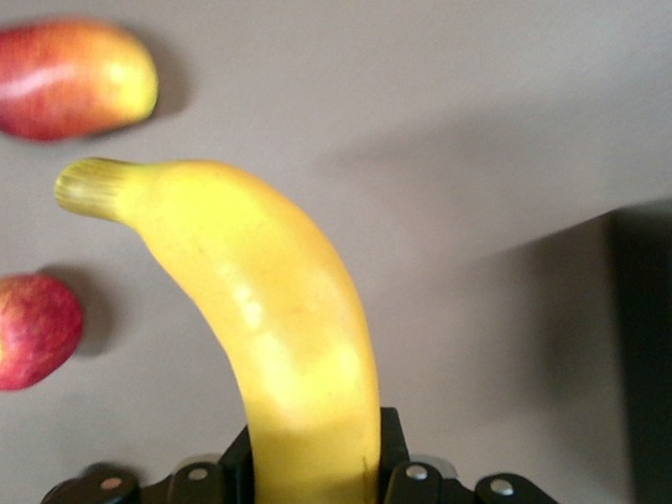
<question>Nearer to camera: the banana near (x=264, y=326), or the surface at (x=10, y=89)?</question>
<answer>The banana near (x=264, y=326)</answer>
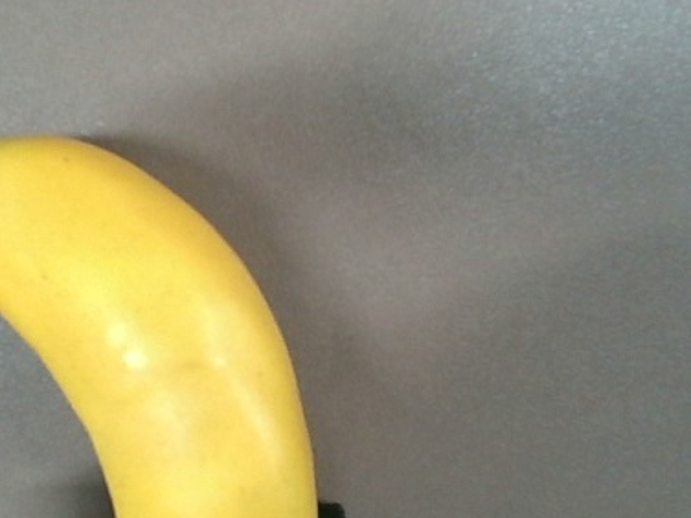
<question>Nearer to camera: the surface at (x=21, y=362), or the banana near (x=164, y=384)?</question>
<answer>The banana near (x=164, y=384)</answer>
